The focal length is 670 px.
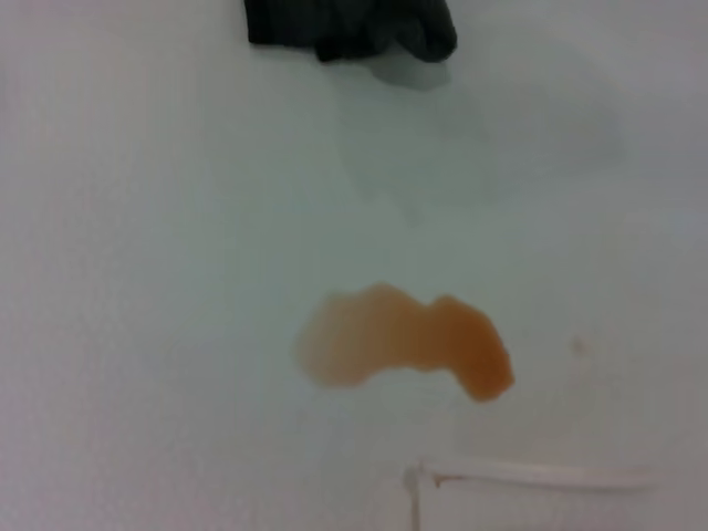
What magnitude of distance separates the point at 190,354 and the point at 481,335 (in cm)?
9.7

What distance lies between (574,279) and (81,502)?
179mm

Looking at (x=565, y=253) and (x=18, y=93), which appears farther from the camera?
(x=565, y=253)

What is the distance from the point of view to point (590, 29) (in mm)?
295

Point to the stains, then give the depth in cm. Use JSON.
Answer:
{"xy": [403, 340], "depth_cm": 22.3}

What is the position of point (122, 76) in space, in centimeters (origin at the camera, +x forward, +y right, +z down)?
(22.9, -8.1, -6.5)

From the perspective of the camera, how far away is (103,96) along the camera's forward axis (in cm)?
22.4

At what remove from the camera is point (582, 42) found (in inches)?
11.47

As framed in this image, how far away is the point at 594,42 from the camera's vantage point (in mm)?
293

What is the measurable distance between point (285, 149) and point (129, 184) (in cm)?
5.3

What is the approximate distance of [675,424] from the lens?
240 mm

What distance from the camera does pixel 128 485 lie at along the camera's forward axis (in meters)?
0.188

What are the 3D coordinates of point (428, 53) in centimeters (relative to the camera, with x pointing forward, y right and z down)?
(23.9, 2.4, -7.6)

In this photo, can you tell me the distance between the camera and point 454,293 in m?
0.234

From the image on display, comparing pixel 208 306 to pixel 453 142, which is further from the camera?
pixel 453 142

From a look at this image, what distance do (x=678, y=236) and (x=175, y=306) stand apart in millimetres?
197

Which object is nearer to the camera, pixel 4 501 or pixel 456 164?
pixel 4 501

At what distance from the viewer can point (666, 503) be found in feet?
0.751
